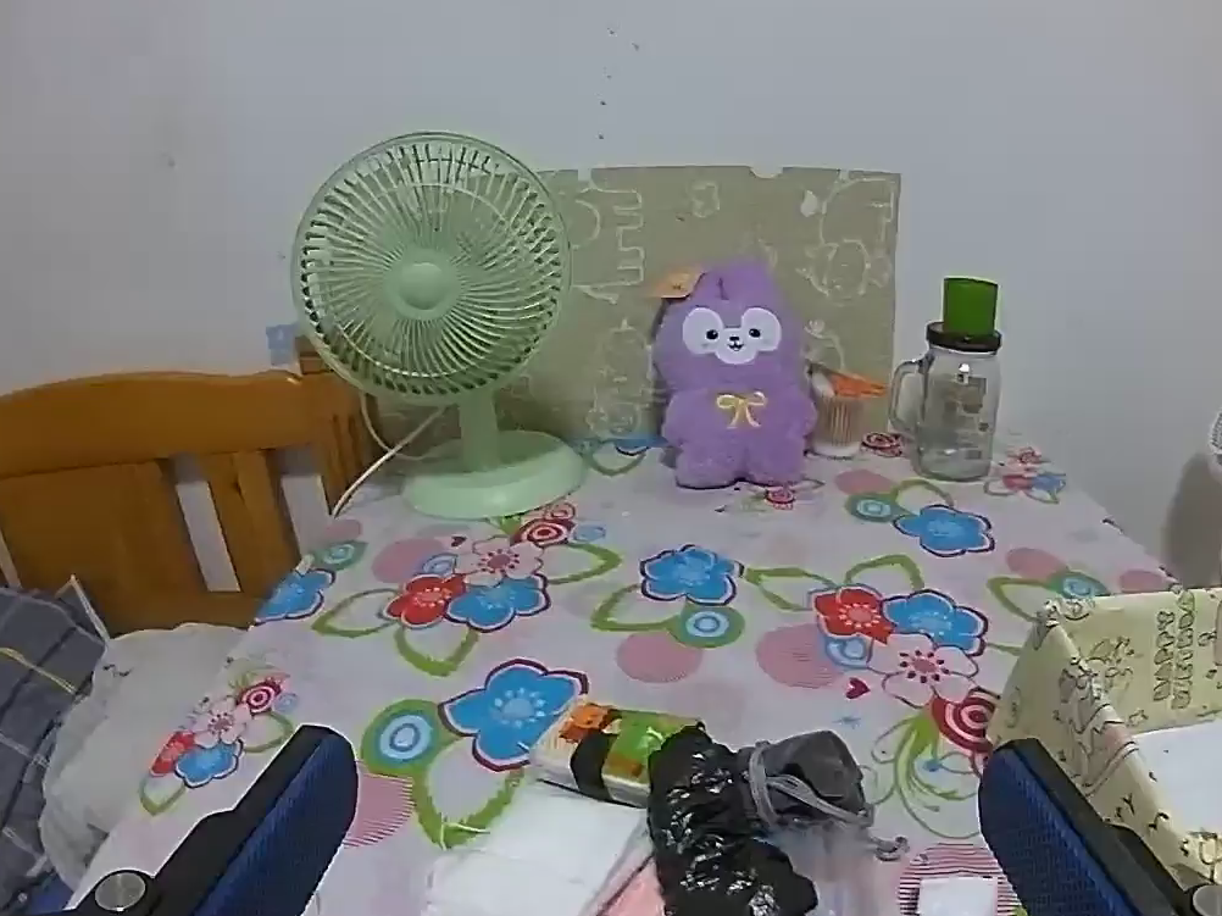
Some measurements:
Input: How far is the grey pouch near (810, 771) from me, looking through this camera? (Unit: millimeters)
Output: ~298 mm.
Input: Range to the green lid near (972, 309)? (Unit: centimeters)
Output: ~60.9 cm.
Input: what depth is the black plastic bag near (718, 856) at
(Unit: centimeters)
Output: ~27.0 cm.
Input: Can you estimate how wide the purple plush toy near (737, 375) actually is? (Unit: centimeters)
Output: ~13.2 cm.
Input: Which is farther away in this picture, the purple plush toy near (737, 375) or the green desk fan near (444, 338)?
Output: The purple plush toy.
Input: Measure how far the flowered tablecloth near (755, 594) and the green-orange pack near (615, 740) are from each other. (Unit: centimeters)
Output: ~19.3 cm.
